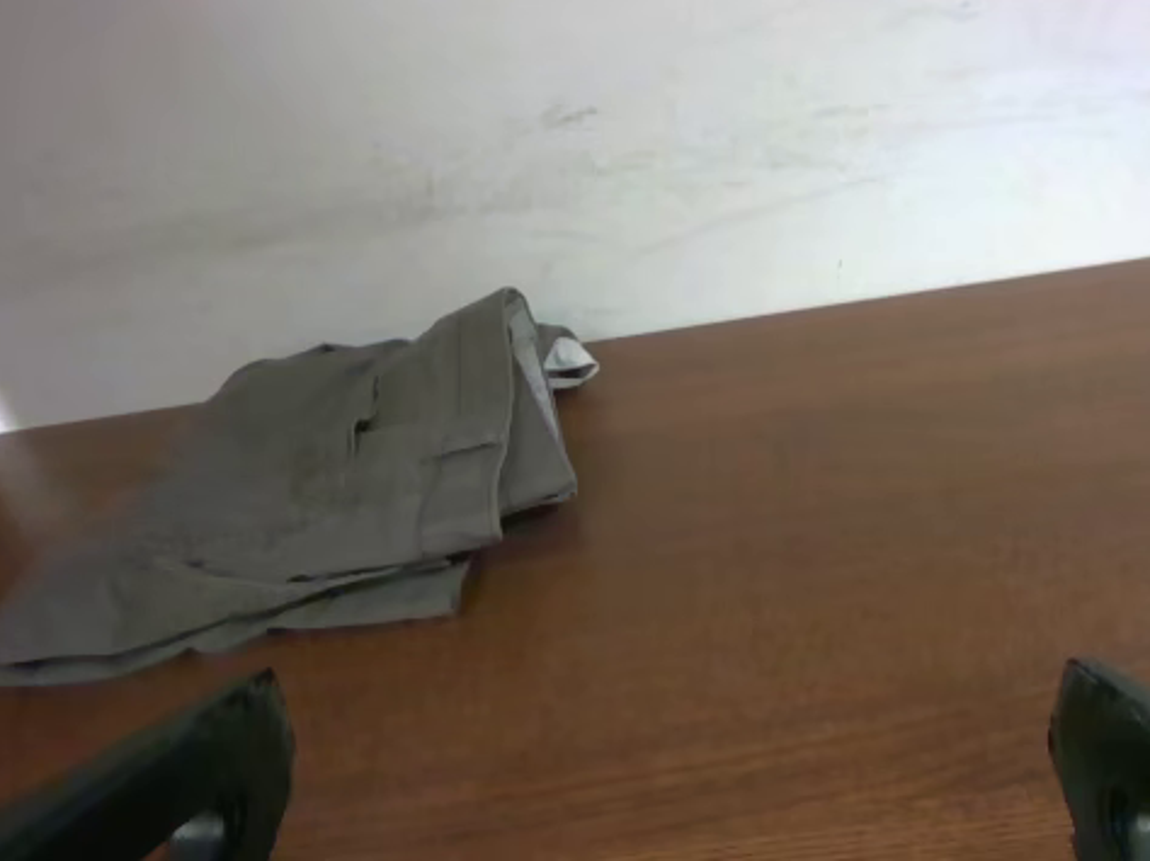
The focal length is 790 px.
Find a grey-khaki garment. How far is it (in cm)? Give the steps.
Pixel: (365, 452)
Endpoints: (19, 586), (559, 428)
Apparent span = sqrt((559 - 19)^2 + (586 - 428)^2) = 563 px
True span: about 28.9 cm
Distance = focal length * true span / apparent span = 790 * 28.9 / 563 = 40.6 cm
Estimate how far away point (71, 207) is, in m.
0.56
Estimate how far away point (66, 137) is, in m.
0.54
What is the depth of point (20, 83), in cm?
52.2
